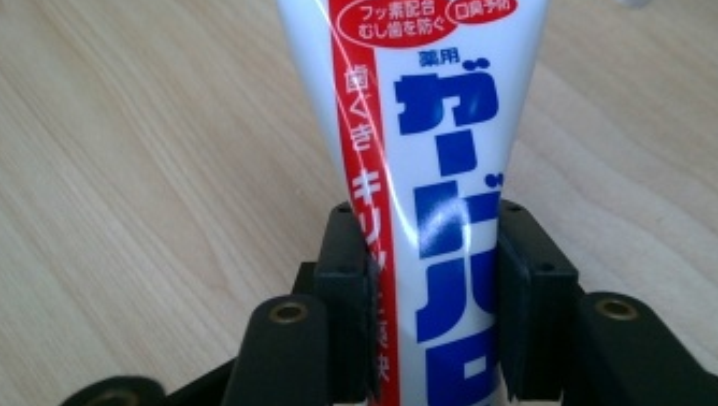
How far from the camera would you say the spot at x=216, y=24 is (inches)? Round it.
7 inches
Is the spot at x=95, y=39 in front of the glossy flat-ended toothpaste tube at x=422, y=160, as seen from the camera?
no
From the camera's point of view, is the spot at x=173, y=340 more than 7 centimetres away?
yes
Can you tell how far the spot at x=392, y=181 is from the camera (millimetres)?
77 millimetres
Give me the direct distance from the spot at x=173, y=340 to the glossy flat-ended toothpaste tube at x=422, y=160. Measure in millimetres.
112 millimetres
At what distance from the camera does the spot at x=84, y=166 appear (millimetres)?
167 millimetres
